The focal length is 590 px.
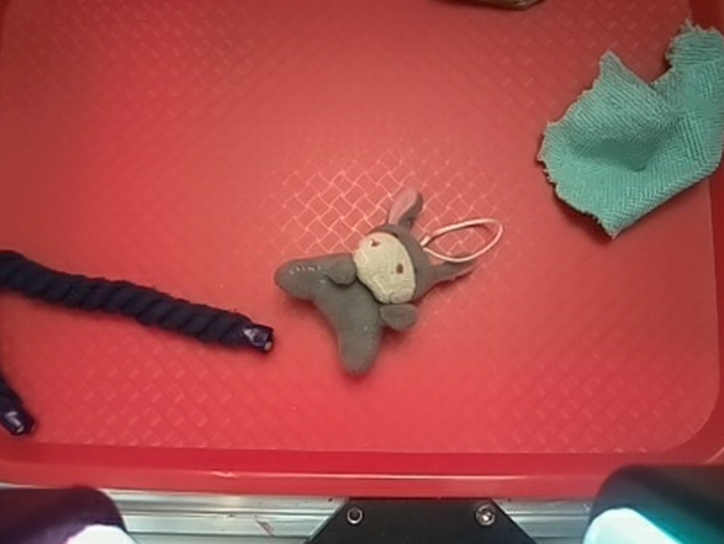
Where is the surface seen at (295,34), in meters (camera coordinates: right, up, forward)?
(-0.035, 0.126, 0.317)

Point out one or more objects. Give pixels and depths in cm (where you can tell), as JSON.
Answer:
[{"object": "dark navy braided rope", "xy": [68, 289]}, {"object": "grey plush mouse", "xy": [366, 280], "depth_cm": 25.7}, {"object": "red tray", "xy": [152, 72], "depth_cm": 31.3}, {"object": "blue cloth", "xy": [644, 134], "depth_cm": 28.7}]

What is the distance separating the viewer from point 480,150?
306 millimetres

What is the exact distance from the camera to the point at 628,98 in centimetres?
28.4

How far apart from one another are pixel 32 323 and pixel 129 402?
2.56 inches

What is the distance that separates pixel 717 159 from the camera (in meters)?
0.292

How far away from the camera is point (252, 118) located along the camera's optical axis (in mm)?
308

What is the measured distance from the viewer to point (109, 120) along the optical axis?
30.8 cm

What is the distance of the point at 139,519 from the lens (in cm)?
27.3

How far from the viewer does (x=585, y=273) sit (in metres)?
0.296

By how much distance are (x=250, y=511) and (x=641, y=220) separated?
0.794 ft

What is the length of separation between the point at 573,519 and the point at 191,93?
0.288m

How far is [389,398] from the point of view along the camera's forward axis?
285 mm

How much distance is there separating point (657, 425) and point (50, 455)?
29.7 centimetres

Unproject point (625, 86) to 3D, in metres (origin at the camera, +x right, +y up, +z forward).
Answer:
(0.125, 0.089, 0.285)
